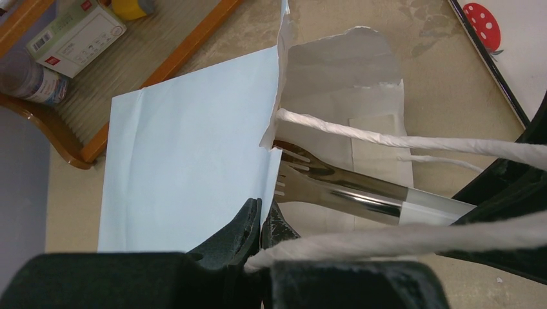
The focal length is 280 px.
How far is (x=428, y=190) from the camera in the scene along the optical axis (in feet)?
1.043

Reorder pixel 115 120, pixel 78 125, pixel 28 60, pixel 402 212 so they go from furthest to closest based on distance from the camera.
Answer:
pixel 78 125 > pixel 28 60 > pixel 115 120 > pixel 402 212

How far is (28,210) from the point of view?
40.8cm

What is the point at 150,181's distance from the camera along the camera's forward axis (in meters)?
0.243

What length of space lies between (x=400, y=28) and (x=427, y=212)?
265 millimetres

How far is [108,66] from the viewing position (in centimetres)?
41.3

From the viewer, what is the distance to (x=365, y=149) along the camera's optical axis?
0.874 ft

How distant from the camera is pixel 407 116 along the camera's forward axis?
13.13 inches

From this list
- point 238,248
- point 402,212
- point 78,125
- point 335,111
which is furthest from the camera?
point 78,125

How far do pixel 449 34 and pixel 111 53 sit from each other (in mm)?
467

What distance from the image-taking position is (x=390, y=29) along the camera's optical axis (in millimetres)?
352

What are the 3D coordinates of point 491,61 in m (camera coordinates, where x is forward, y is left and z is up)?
(0.310, -0.242, 0.109)

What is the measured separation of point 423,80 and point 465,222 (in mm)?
225

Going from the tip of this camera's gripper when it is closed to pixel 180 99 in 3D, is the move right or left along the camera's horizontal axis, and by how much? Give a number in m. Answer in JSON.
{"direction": "left", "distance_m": 0.079}

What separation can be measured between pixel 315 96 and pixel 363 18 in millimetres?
182

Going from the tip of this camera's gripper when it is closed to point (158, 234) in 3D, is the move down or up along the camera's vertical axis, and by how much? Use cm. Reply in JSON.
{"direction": "down", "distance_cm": 3.9}

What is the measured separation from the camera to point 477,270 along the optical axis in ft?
0.977

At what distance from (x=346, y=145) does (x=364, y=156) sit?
0.020m

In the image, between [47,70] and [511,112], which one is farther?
[47,70]

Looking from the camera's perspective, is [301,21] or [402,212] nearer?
[402,212]

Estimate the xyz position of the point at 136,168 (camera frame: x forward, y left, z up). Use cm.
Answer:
(25.6, 13.0, -1.1)

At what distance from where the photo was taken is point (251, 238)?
8.9cm

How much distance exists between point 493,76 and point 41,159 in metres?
0.627

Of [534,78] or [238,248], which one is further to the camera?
[534,78]

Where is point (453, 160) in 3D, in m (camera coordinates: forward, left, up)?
(0.315, -0.201, -0.004)

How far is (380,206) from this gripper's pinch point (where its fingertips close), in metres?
0.096

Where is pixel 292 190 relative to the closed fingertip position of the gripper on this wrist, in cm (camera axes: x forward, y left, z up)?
(7.0, -1.9, -0.2)
